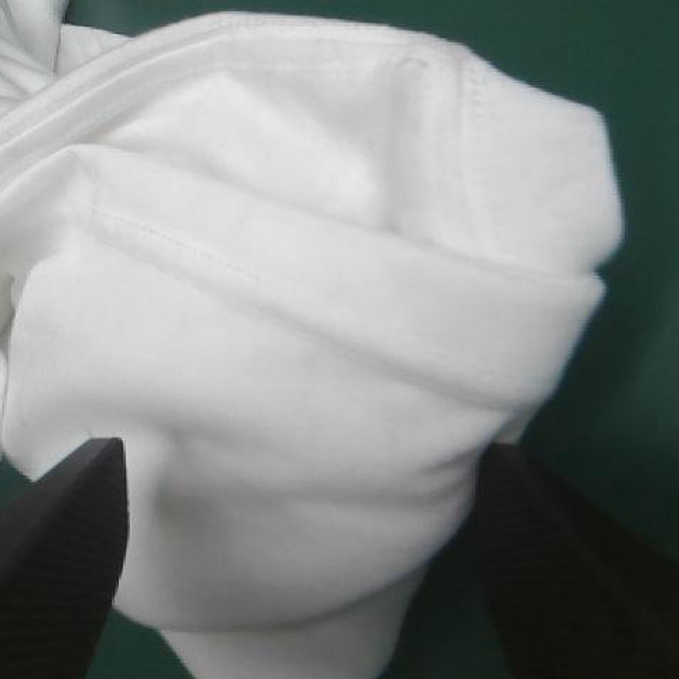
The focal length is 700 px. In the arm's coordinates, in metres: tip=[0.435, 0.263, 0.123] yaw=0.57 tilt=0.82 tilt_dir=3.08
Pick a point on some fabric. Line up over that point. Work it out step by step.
Fabric: pixel (285, 253)
Spot straight below the gripper: (301, 490)
Offset right in the image ≈ -0.004 m
Offset up in the image ≈ 0.043 m
Image right, in the arm's axes = (cos(yaw), sin(yaw)) = (cos(0.57), sin(0.57)) = (0.842, 0.540)
Image up, in the arm's axes = (-sin(yaw), cos(yaw)) = (-0.540, 0.842)
Move = offset right × image right + offset up × image up = -0.004 × (0.842, 0.540) + 0.043 × (-0.540, 0.842) = (-0.027, 0.034) m
Target = tip + move = (0.435, 0.263) + (-0.027, 0.034) = (0.408, 0.297) m
Length of the move = √((-0.027)² + 0.034²) = 0.043 m
Lined up before moving (within 0.02 m)? 0.043 ≥ 0.02, so no
